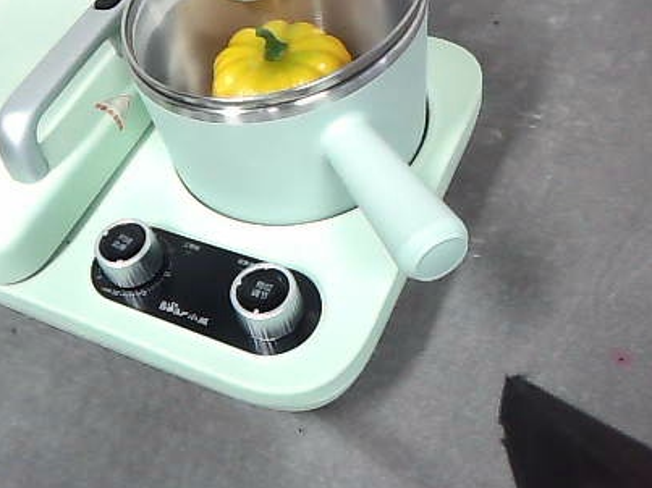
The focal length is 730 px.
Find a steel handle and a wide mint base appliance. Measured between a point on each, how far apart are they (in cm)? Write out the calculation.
Steel handle: pixel (20, 113), depth ≈ 39.6 cm
Wide mint base appliance: pixel (104, 248), depth ≈ 38.7 cm
Difference across the image ≈ 8.6 cm
Depth difference = 39.6 - 38.7 = 0.9 cm
Distance = √(difference across the image² + depth difference²) = √(8.6² + 0.9²) = 8.6 cm
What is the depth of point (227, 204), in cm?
39.5
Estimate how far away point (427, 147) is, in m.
0.40
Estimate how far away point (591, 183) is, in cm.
42.9
